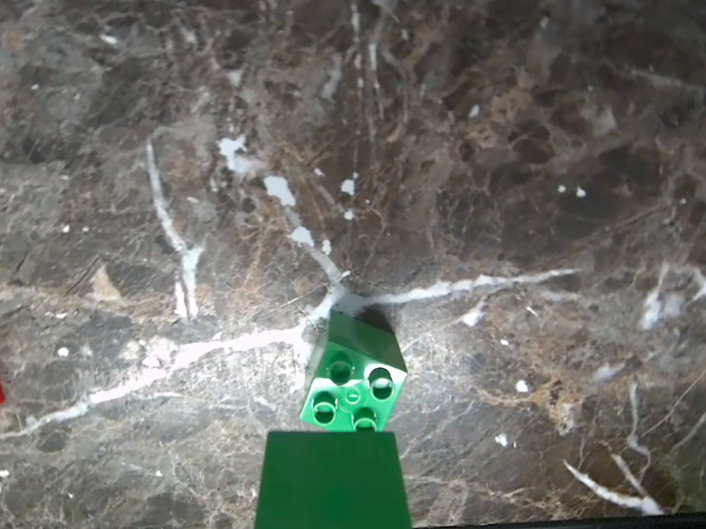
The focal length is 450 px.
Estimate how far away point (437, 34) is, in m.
0.168
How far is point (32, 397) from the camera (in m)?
0.207
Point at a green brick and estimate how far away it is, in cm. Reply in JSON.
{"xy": [356, 362], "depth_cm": 16.2}
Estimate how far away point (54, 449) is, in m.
0.213
